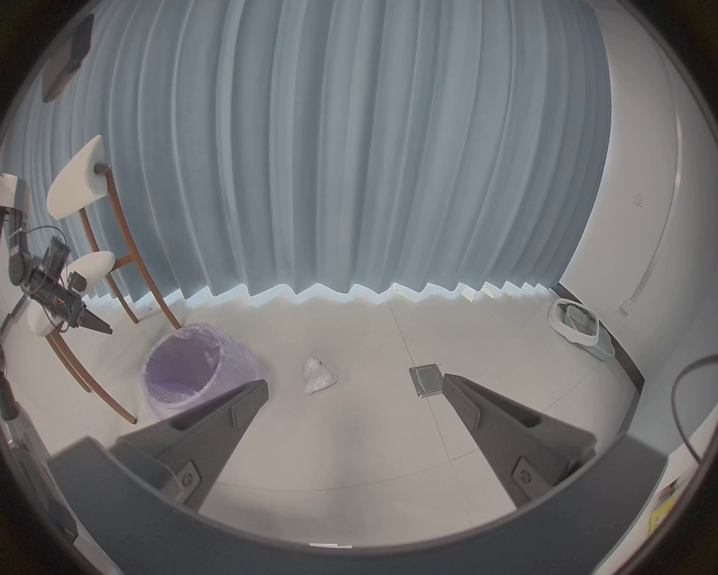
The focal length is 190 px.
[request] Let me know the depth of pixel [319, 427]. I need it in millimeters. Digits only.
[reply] 473
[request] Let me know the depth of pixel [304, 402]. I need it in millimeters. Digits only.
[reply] 529
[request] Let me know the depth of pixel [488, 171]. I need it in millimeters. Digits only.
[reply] 654
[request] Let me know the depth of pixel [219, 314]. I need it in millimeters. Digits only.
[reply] 769
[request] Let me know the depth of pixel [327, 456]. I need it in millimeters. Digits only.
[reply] 409
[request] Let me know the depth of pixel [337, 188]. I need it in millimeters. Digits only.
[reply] 660
